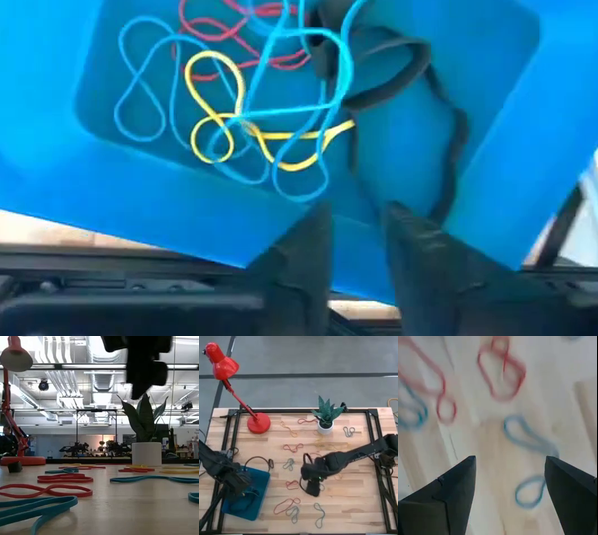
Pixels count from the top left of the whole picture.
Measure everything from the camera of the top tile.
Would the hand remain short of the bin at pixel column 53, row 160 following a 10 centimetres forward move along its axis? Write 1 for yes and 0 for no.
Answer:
0
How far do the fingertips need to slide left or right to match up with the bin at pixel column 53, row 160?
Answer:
Relative to the jaws, the side-to-side position of the bin at pixel column 53, row 160 is 13.5 centimetres to the left.
